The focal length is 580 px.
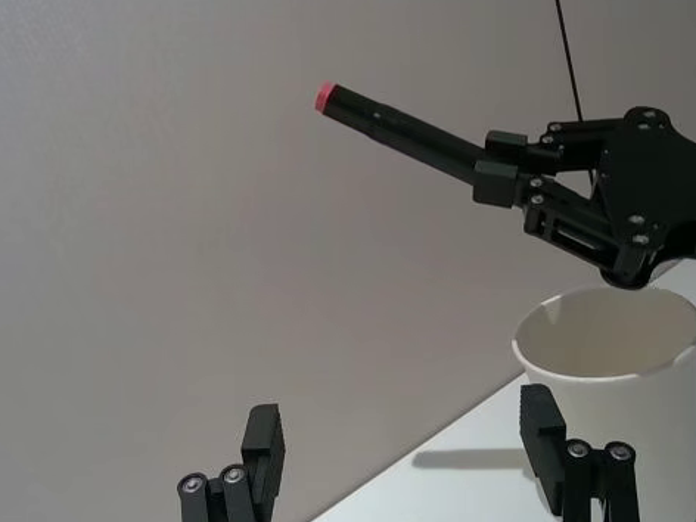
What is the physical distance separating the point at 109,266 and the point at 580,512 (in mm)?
252

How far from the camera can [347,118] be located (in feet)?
0.83

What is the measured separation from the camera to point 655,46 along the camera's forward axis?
47.4cm

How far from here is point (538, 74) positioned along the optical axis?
42.1 cm

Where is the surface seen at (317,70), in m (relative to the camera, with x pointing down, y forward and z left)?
(-0.114, 0.343, 0.018)

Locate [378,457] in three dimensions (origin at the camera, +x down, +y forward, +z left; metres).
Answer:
(0.136, 0.410, -0.021)

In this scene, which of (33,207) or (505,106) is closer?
(33,207)

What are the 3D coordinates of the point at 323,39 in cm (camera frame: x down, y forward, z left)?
(-13.3, 34.0, 1.5)

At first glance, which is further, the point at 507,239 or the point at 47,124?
the point at 507,239

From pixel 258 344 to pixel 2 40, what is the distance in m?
0.20

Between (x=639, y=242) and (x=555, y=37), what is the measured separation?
10.96 inches

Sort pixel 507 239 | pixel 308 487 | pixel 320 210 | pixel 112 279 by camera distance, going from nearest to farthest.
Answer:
pixel 112 279 → pixel 320 210 → pixel 308 487 → pixel 507 239

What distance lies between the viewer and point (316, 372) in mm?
376

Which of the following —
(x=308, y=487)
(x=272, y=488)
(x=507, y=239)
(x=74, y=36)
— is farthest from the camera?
(x=507, y=239)

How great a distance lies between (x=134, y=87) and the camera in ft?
0.98

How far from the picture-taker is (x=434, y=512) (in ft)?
1.22

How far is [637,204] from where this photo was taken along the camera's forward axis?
213mm

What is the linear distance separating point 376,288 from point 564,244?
0.562 feet

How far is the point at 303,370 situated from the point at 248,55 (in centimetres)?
19.3

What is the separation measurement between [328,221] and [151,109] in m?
0.12

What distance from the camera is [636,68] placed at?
0.47 meters

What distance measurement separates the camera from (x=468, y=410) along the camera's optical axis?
44.2cm

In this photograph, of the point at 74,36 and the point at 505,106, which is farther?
the point at 505,106
